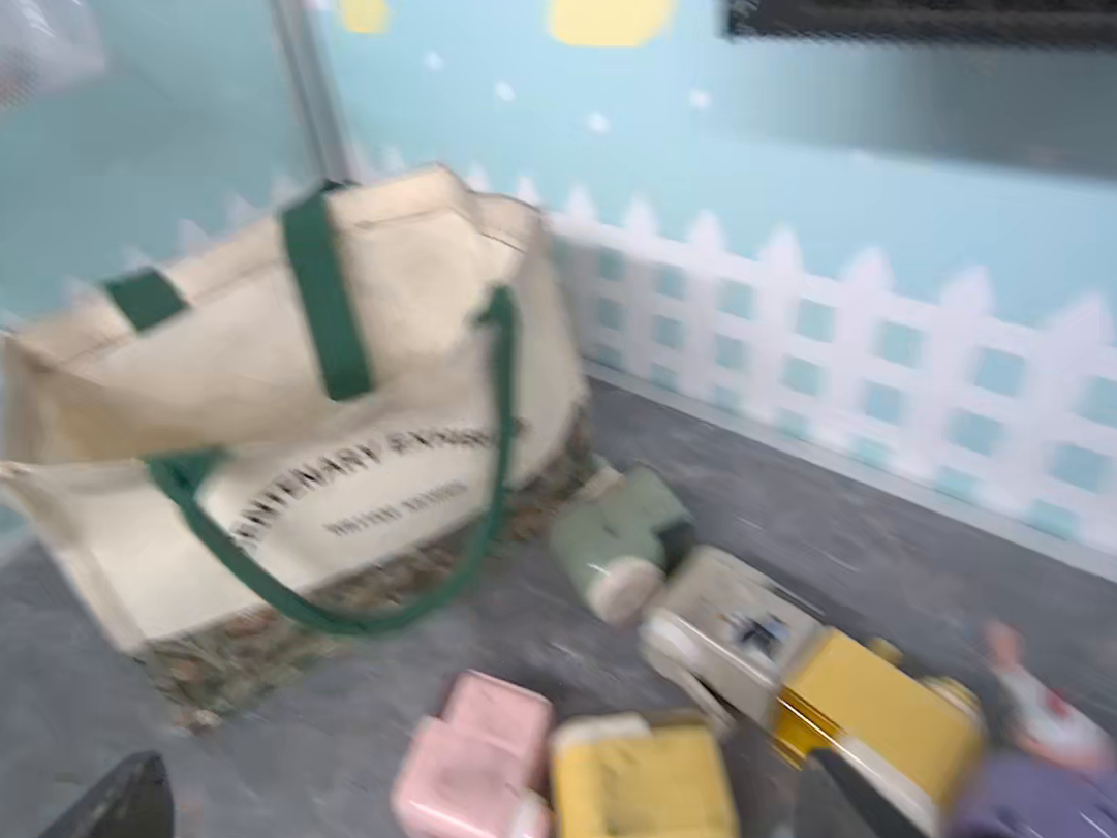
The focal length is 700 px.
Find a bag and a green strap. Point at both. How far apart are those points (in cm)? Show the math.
Bag: at (298, 399), depth ≈ 53.5 cm
Green strap: at (181, 468), depth ≈ 33.2 cm
Offset in the image plane ≈ 3.7 cm
Depth offset = 53.5 - 33.2 = 20.3 cm
Distance = sqrt(offset in the image plane^2 + depth offset^2) = sqrt(3.7^2 + 20.3^2) = 20.6 cm
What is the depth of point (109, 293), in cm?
44.6
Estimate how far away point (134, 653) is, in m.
0.41
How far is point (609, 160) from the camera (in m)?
0.59
